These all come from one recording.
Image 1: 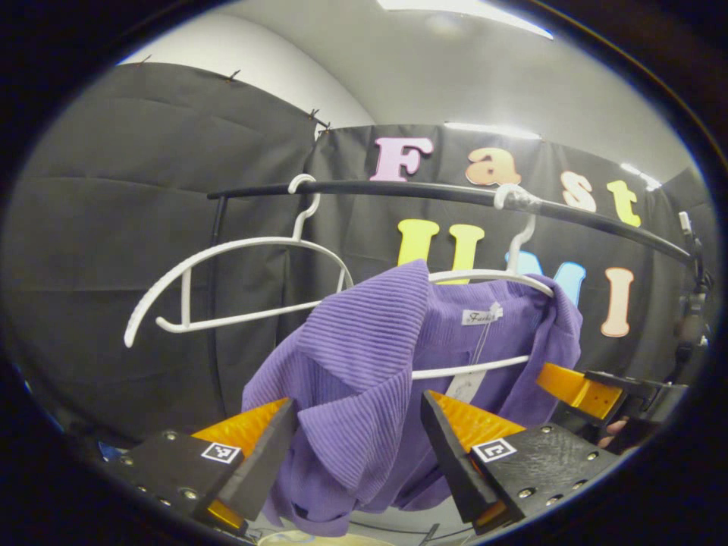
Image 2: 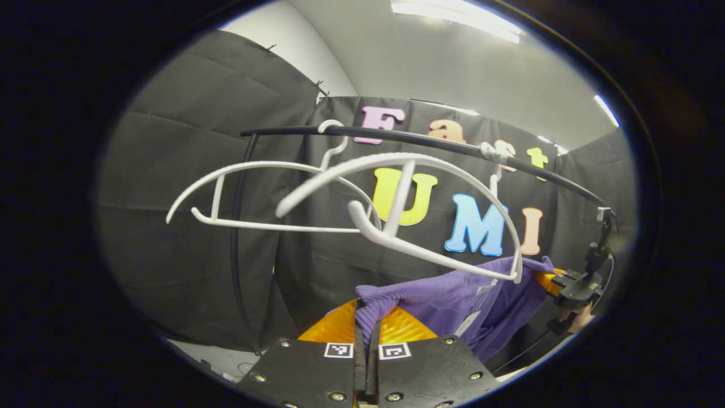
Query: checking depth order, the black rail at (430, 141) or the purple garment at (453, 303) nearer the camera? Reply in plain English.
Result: The purple garment, it seems.
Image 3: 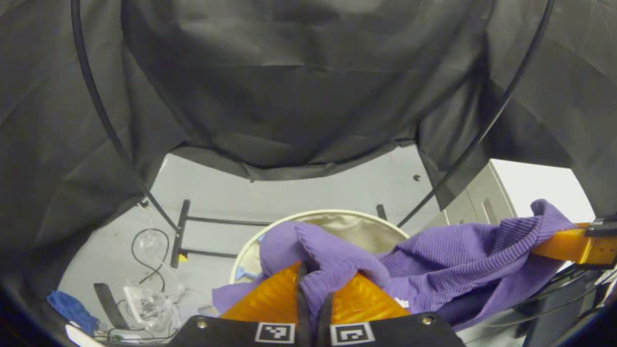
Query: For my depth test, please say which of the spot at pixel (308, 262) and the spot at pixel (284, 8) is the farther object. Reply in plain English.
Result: The farther one is the spot at pixel (284, 8).
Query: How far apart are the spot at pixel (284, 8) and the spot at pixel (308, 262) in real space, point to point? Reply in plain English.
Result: My estimate is 83.2 centimetres.
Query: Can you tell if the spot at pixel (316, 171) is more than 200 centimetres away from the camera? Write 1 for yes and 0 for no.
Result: 0
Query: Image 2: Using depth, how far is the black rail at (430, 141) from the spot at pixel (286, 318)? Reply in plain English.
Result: My estimate is 130.9 centimetres.
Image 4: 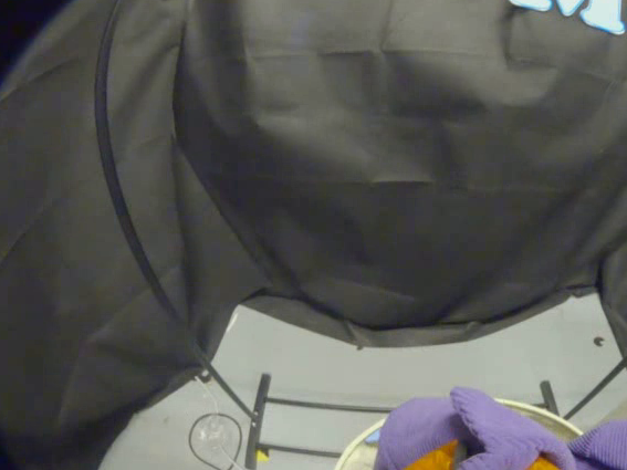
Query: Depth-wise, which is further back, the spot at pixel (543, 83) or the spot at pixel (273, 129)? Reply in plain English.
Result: Farther: the spot at pixel (273, 129)
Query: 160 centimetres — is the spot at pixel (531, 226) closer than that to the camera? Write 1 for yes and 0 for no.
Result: 1
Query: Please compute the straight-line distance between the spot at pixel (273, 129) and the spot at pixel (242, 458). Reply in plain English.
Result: Estimated: 101.8 centimetres.
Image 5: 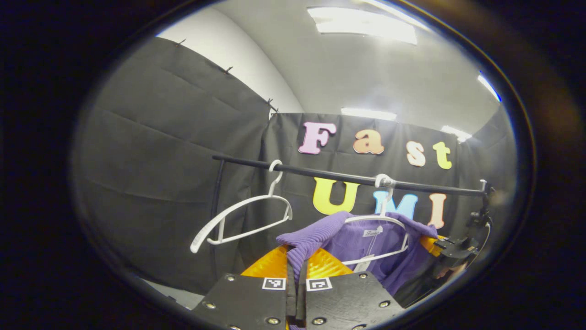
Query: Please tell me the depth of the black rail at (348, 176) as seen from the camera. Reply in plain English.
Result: Close to 29.9 centimetres.
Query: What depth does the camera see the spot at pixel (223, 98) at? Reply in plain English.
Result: Approximately 94.2 centimetres.
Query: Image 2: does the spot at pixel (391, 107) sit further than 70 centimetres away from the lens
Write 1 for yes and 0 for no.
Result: 1
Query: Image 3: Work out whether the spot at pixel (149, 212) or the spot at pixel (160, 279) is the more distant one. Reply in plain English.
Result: The spot at pixel (149, 212), I'd say.
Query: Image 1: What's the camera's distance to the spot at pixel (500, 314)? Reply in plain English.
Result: It's 23.3 centimetres away.
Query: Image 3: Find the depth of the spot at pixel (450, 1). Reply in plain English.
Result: Looks like 58.4 centimetres.
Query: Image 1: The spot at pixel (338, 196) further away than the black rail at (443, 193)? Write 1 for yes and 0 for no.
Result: 1
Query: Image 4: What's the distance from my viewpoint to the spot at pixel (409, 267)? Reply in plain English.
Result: Approximately 99.4 centimetres.
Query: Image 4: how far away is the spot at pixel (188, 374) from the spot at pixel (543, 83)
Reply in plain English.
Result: 142.3 centimetres or so.
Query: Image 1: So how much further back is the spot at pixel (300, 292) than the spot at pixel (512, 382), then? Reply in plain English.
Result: Approximately 79.8 centimetres.
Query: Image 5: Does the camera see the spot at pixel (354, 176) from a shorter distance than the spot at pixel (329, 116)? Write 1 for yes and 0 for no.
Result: 1
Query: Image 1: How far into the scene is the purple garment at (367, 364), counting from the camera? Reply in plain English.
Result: Roughly 13.2 centimetres.
